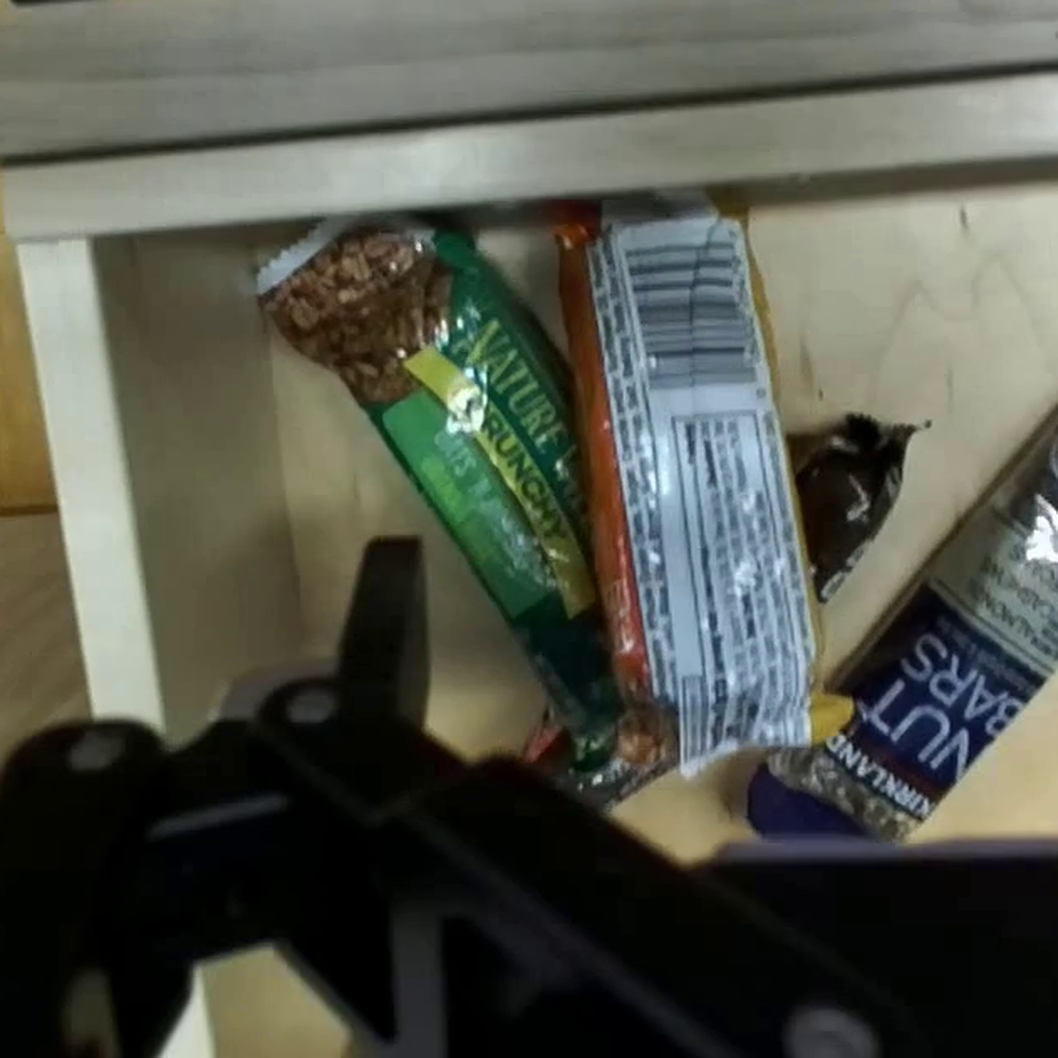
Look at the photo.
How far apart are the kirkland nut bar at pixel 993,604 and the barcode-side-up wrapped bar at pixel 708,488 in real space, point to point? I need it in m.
0.089 m
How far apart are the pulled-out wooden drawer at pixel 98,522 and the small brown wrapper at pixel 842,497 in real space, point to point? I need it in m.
0.157 m
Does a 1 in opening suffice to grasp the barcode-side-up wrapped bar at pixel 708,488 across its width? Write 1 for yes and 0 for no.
0
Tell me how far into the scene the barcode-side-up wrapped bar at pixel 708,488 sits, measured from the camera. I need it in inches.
9.4 in
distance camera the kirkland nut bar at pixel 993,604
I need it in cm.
28.2 cm
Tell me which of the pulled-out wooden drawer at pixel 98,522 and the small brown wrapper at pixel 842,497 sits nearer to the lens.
the pulled-out wooden drawer
